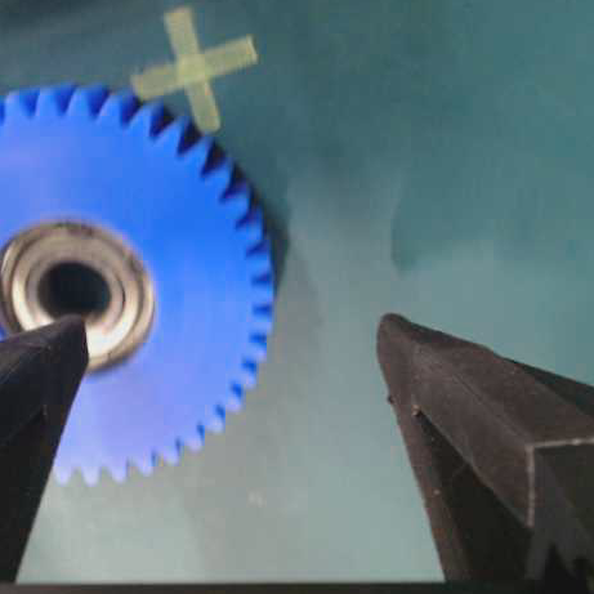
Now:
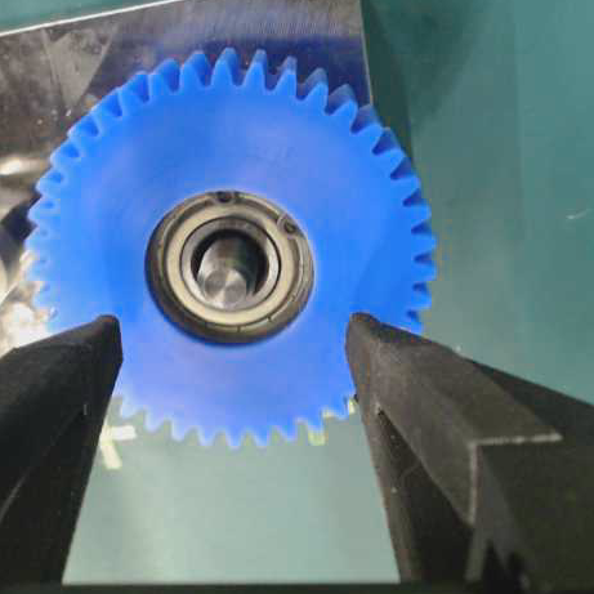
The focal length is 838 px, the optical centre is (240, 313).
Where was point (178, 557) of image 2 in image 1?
hidden
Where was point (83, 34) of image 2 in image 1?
out of view
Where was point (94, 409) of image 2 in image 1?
on the gripper
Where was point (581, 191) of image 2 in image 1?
out of view
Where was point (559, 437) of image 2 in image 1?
on the gripper
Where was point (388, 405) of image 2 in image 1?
on the gripper
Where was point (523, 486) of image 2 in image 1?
on the gripper
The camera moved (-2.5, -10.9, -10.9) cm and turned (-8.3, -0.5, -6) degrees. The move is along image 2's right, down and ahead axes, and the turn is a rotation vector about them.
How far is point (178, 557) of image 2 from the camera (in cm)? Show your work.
In image 1: hidden, so can't triangulate
Estimated depth ≈ 30.8 cm
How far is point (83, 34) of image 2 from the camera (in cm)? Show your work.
In image 1: out of view, so can't triangulate
Estimated depth ≈ 20.2 cm
